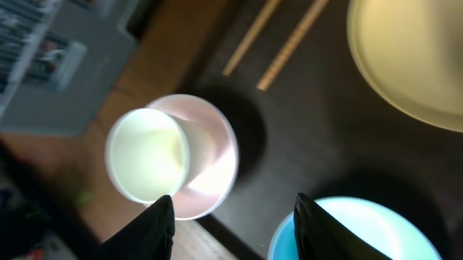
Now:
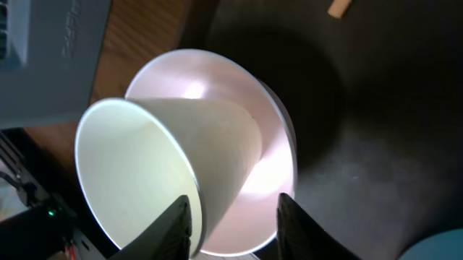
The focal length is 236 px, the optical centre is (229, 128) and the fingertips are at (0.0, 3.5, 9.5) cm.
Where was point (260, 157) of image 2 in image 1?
[212, 162]
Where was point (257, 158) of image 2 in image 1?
[210, 163]
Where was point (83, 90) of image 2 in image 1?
[87, 114]
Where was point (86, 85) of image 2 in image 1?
[90, 111]
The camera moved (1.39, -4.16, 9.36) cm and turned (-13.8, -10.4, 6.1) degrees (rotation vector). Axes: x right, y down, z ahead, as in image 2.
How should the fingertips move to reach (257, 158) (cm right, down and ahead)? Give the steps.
Same point in image 1: (210, 163)
Lens distortion: small
With the camera's turn undone = (210, 163) rotated by (13.8, 10.4, -6.1) degrees = (254, 105)
Shift in y = 105 - 158 = -53 px
Pixels from centre = 105 - 128 = -23 px
Depth = (focal length × move down - pixels from centre × move ahead) / shift = (236 × (-4.16) - (-23) × 9.36) / (-53) = (-981.76 - (-215.28)) / (-53) = -766.48 / (-53) = 14.5 cm
Right of the camera = (x - centre x) × depth / focal length = (257 - 229) × 14.5 / 236 = 1.7 cm
Down from the camera = (y - centre y) × depth / focal length = (158 - 128) × 14.5 / 236 = 1.8 cm
From the fingertips = (right, down, depth) - fingertips = (1.7, 1.8, 14.5) - (0.0, 3.5, 9.5) = (1.7, -1.7, 5.0) cm
Between the fingers? no
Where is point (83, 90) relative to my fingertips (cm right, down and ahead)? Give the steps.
Same point in image 1: (87, 114)
Lens distortion: small
With the camera's turn undone = (87, 114) rotated by (13.8, 10.4, -6.1) degrees = (133, 71)
Shift in x = 133 - 83 = 50 px
Pixels from centre = 133 - 229 = -96 px
Depth = (focal length × move right - pixels from centre × move ahead) / shift = (236 × 1.39 - (-96) × 9.36) / 50 = (328.04 - (-898.56)) / 50 = 1226.6 / 50 = 24.5 cm
Right of the camera ≈ -15.3 cm
Down from the camera ≈ -4.1 cm
From the fingertips = (right, down, depth) - fingertips = (-15.3, -4.1, 24.5) - (0.0, 3.5, 9.5) = (-15.3, -7.6, 15.0) cm
Between the fingers? no
